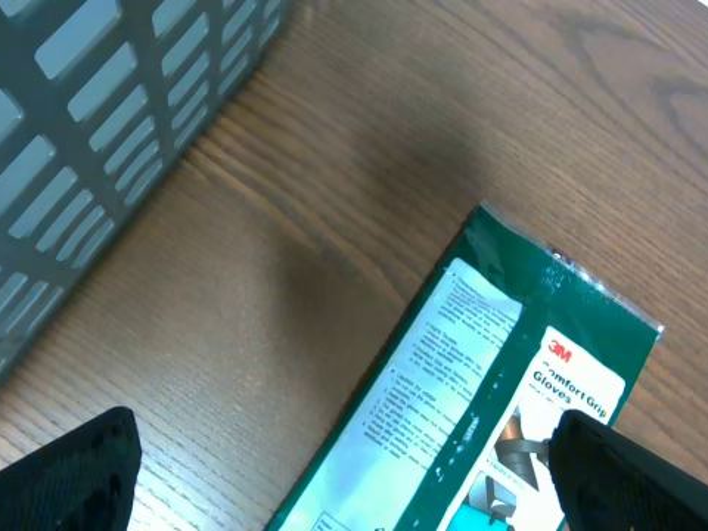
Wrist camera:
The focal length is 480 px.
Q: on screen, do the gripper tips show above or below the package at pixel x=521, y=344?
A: Below.
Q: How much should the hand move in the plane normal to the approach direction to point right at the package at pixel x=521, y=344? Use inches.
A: 4.1 inches to the right, 3.6 inches down.
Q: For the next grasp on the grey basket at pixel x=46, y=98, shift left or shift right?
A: Left.
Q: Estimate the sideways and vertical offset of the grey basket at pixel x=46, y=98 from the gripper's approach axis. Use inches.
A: 2.9 inches to the left, 2.3 inches up.
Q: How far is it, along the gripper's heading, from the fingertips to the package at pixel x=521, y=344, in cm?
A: 16.1 centimeters.
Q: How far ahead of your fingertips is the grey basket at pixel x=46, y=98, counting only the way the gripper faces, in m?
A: 0.054 meters.
